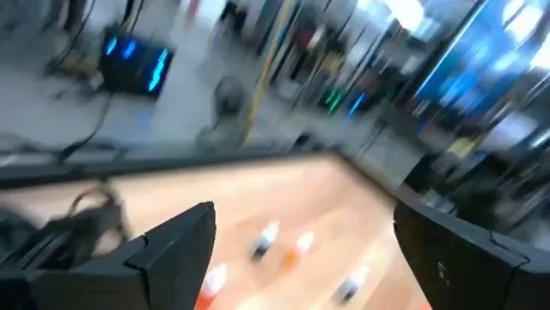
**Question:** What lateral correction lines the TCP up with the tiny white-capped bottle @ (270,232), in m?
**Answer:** 0.020 meters left

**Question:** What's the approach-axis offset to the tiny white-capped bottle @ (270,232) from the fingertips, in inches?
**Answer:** 7.6 inches

